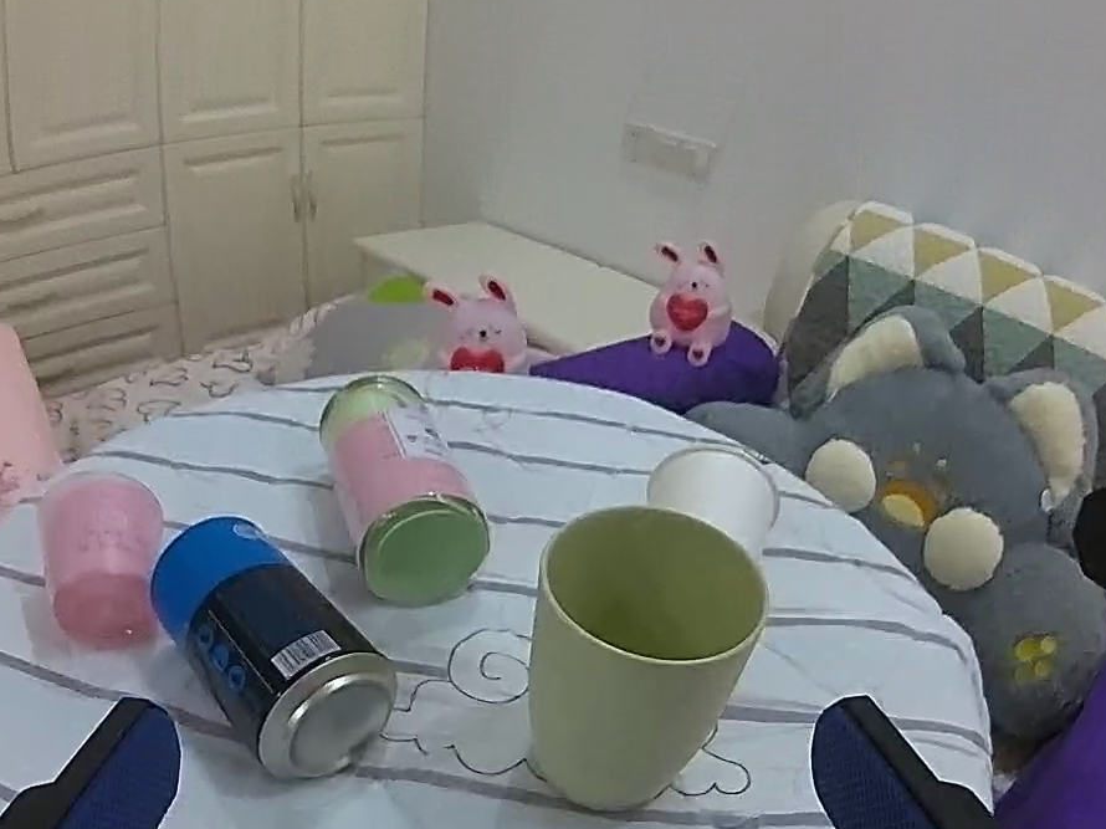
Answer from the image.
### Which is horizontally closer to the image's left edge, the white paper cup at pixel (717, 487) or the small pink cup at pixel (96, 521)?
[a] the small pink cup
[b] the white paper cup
a

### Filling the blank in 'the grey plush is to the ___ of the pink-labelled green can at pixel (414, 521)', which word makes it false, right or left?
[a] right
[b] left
b

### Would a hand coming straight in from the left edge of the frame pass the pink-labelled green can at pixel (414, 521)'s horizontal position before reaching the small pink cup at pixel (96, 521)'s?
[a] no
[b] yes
a

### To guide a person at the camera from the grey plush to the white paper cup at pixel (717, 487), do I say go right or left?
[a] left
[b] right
a

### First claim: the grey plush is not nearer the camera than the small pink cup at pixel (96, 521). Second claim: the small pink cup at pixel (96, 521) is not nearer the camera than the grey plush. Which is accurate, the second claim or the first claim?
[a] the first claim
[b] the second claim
a

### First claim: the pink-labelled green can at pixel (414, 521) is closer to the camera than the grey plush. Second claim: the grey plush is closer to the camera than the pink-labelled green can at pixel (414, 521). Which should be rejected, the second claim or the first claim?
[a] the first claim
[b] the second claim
b

